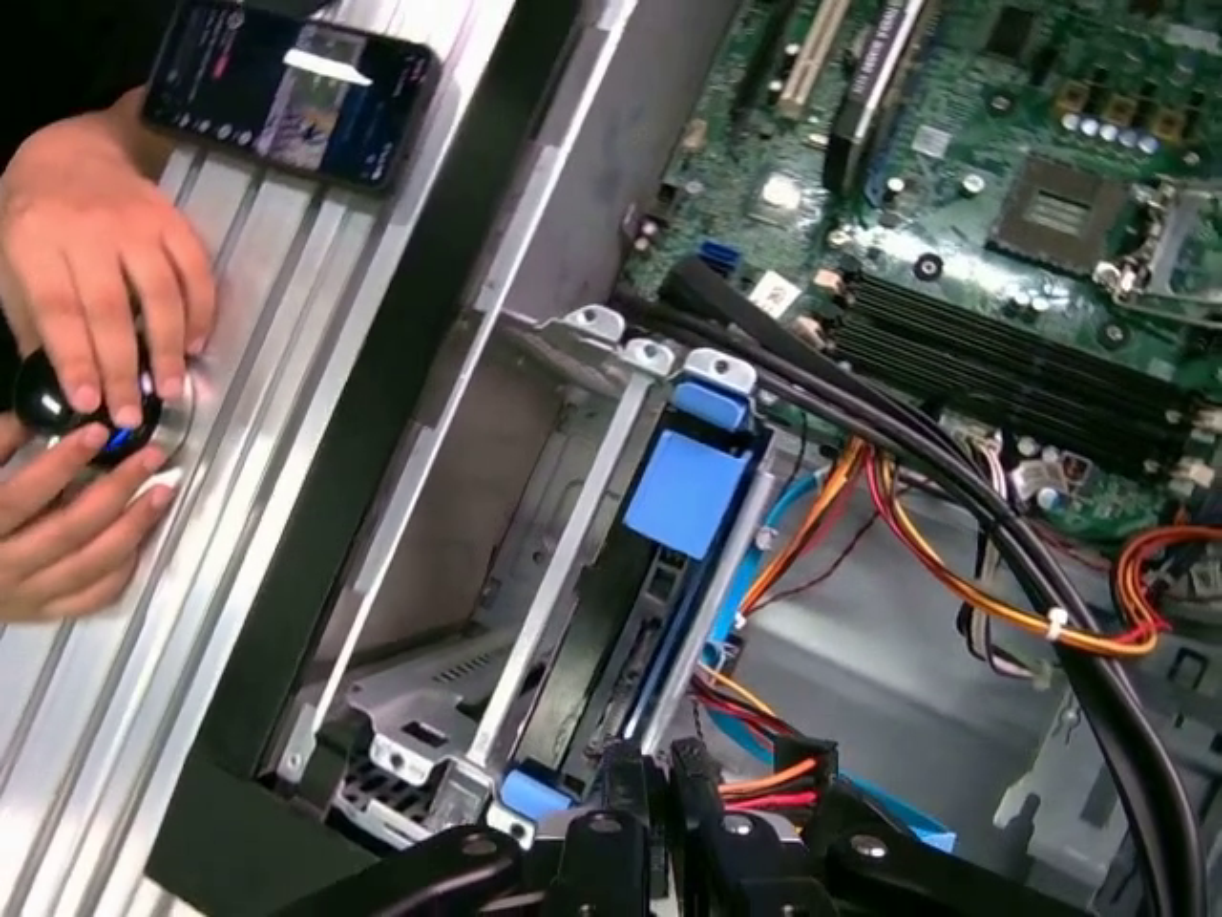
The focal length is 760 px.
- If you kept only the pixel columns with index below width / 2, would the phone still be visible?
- Yes
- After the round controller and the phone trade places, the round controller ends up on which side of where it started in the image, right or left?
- Right
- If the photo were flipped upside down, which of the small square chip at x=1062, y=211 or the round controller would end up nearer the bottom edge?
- The small square chip
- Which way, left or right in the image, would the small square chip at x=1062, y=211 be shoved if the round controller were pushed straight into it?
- Right
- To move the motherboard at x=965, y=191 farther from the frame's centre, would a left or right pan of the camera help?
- Left
